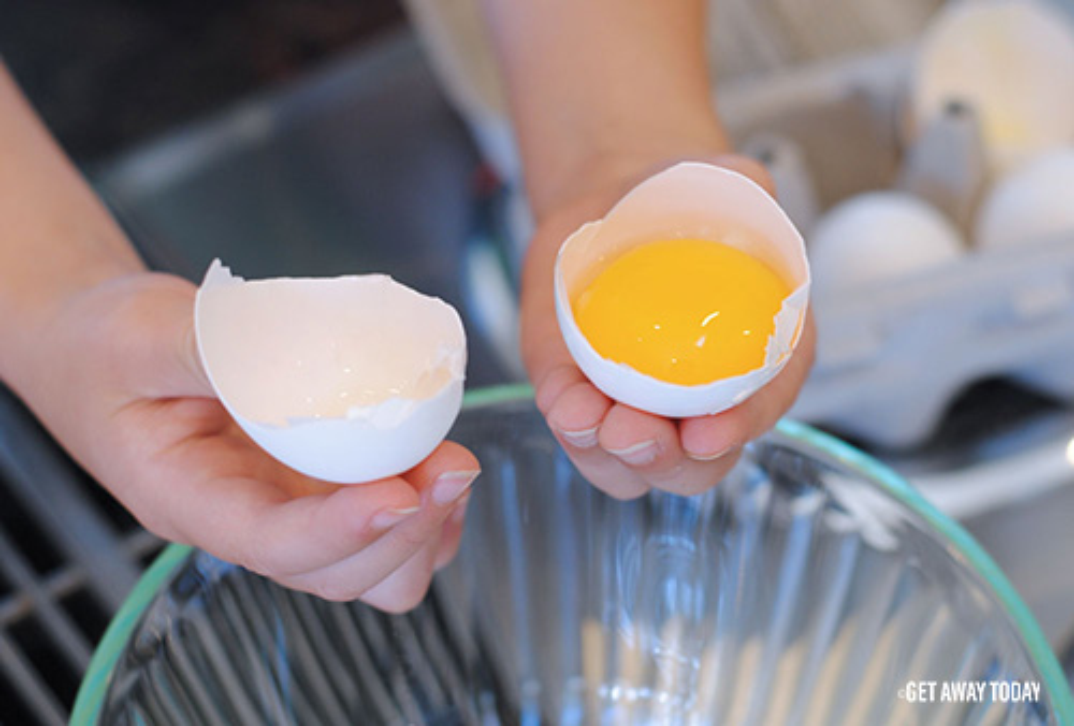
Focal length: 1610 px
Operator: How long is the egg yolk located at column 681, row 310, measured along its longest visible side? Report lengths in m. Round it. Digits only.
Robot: 0.03
